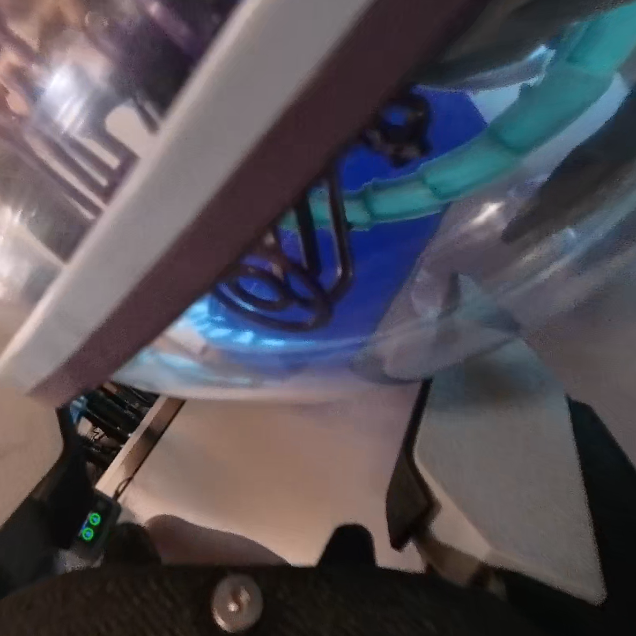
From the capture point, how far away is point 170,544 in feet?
0.30

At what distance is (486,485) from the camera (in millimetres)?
73

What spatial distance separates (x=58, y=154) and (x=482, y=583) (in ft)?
0.25

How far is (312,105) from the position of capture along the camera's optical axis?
29 mm

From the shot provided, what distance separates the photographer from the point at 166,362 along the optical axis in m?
0.07

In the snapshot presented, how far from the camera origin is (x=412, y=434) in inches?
3.14

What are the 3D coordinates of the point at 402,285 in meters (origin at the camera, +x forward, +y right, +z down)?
(0.069, 0.012, -0.005)

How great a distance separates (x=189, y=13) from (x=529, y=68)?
4.9 cm

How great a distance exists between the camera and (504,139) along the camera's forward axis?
67mm

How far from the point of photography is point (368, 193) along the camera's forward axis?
7.4cm

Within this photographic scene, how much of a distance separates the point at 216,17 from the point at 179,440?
0.56 m

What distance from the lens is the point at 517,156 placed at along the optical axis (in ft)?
0.23

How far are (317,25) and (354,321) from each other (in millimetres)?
47

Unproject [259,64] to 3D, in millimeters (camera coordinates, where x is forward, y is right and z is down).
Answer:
(28, -4, -17)

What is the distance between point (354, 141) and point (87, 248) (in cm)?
2.6

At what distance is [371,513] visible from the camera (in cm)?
23.8

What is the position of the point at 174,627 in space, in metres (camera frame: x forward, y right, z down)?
(0.047, -0.016, 0.034)
